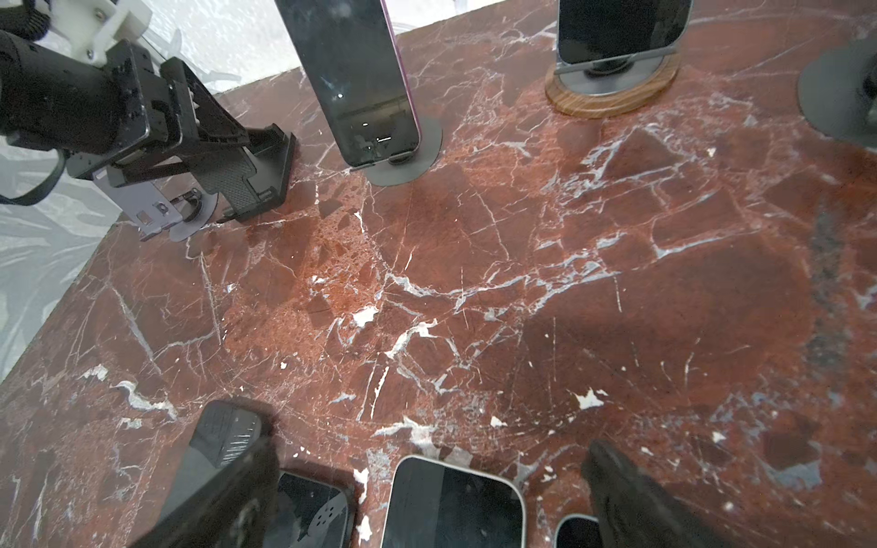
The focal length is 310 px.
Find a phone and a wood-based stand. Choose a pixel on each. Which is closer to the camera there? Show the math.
Phone: pixel (342, 37), depth ≈ 21.1 cm
Wood-based stand: pixel (586, 96), depth ≈ 23.9 cm
Compare the depths: 21.1 < 23.9
Closer: phone
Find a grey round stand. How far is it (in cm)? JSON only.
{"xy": [385, 174], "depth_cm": 30.1}
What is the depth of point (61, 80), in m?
0.193
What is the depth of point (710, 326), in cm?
15.7
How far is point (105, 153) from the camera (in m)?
0.227
